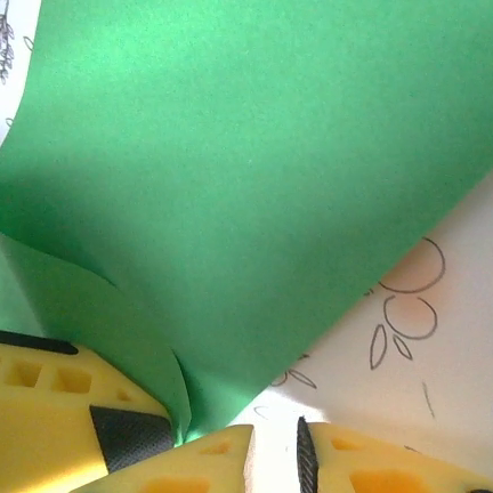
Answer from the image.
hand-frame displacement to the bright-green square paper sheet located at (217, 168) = Left: 13 mm, up: 53 mm, forward: 20 mm
